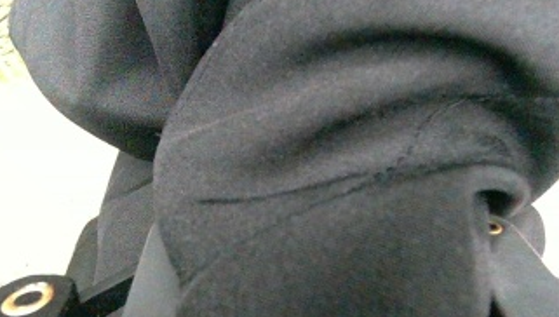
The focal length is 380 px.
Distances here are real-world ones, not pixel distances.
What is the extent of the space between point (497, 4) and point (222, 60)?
0.049 metres

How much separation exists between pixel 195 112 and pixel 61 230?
312mm

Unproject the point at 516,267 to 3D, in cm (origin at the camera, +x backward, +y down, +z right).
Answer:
(-6.5, 1.9, 4.2)

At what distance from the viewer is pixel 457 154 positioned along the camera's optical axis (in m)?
0.066

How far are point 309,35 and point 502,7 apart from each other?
0.106 feet

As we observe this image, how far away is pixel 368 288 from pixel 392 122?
2.9cm

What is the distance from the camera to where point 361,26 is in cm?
6.5

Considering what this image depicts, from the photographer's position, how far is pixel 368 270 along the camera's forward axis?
0.060m

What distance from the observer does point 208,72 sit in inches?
2.91

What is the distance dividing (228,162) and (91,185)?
1.018 ft

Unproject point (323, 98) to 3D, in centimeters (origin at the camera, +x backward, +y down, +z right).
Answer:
(-6.7, -1.1, 0.8)

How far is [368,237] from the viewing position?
0.202ft

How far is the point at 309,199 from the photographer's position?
0.218 ft

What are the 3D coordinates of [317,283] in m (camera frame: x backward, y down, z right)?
(-0.060, 0.020, 0.006)

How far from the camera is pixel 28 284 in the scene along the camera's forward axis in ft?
0.220

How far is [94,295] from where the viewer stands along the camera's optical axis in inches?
2.94

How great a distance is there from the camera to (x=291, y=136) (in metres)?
0.068

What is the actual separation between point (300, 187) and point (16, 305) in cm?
5.1
